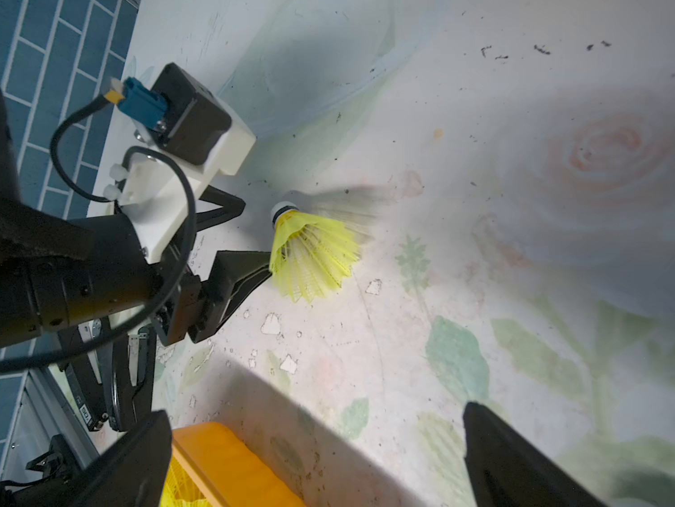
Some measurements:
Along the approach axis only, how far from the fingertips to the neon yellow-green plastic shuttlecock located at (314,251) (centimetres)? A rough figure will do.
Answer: Approximately 15 cm.
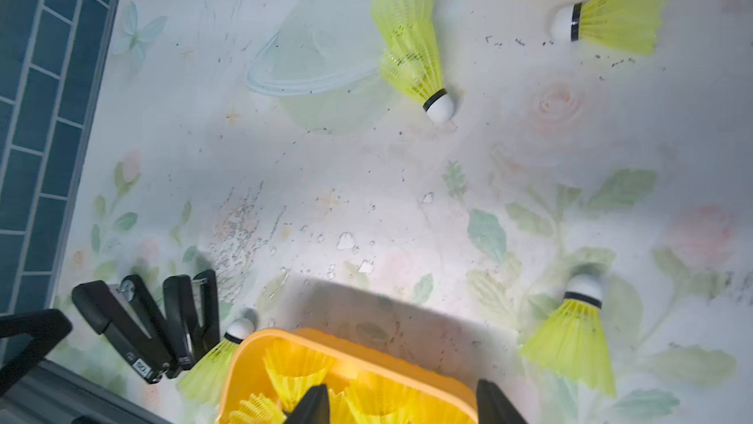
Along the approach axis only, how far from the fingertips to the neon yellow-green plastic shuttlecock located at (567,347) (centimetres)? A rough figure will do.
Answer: Approximately 10 cm.
